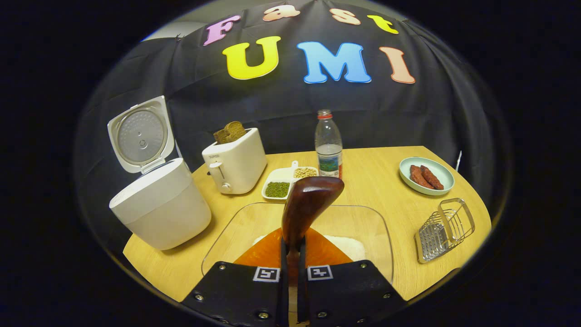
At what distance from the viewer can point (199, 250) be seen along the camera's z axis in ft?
0.750

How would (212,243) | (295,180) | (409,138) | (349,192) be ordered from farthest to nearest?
(409,138)
(295,180)
(349,192)
(212,243)

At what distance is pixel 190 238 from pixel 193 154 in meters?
0.804

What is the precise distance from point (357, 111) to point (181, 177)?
73.9cm

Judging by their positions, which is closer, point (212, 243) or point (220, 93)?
point (212, 243)

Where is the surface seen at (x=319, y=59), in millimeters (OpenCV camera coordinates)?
(130, -579, 515)

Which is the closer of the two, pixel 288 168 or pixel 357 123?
pixel 288 168

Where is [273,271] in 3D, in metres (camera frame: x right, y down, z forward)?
(-0.011, 0.070, 0.063)

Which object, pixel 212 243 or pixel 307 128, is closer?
pixel 212 243

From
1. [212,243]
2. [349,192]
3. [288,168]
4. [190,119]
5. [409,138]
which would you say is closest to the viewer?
[212,243]

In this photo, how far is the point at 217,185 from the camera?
40.8cm

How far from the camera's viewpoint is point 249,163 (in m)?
0.433

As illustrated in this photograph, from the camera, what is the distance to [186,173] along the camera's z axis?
0.233 meters

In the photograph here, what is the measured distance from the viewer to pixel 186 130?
75.0 cm

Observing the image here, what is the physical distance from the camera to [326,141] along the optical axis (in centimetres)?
31.2

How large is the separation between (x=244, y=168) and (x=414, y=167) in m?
0.535

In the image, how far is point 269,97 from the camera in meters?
0.644

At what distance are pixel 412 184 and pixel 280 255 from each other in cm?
39.2

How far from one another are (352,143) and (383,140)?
0.596ft

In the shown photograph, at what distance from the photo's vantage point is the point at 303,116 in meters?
0.676

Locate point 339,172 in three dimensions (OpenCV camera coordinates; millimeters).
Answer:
(118, 20, 349)

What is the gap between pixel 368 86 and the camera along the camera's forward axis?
0.540 meters

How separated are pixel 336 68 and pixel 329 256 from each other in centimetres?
76.9
